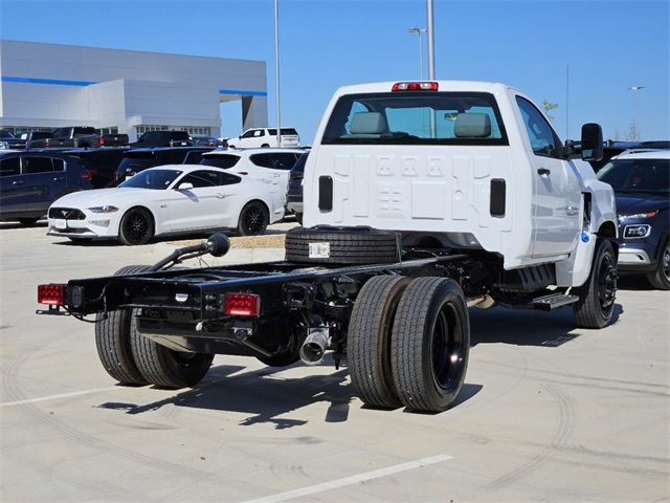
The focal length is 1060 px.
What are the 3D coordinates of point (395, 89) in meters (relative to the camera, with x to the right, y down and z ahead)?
(0.53, -1.42, 9.28)

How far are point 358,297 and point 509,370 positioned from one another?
2.17 m

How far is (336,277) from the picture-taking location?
23.5 ft

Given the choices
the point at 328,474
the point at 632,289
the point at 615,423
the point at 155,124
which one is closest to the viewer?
the point at 328,474

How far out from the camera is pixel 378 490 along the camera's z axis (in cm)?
549

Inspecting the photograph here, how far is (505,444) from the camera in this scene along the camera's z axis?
6.38 m

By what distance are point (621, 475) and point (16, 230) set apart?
64.7 feet

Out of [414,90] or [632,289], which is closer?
[414,90]

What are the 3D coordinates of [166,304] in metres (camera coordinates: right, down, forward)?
(-1.05, 0.33, 6.63)

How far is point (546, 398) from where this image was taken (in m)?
7.61

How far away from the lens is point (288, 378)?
8.37 meters

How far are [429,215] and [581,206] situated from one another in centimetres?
196

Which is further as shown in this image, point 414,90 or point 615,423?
point 414,90

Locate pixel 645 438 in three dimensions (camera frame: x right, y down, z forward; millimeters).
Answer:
(1924, 1158, 6566)

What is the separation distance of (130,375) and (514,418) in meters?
2.78

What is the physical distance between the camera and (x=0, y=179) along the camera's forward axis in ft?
75.7

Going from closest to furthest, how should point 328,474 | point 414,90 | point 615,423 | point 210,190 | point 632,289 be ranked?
point 328,474 → point 615,423 → point 414,90 → point 632,289 → point 210,190

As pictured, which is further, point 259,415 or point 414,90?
point 414,90

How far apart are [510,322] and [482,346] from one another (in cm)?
155

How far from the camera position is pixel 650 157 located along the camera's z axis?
15.2m

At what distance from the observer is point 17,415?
715cm

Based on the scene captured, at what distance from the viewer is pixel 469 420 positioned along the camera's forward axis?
22.8 feet

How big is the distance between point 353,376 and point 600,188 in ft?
16.0
